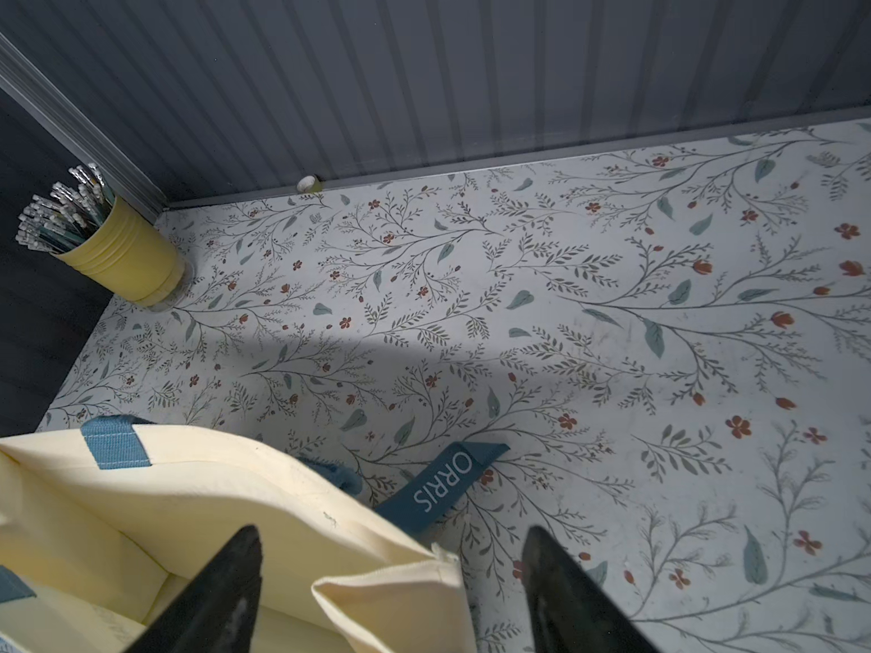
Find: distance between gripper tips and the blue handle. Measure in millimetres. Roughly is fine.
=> 190mm.
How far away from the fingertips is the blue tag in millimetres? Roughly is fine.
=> 278mm.
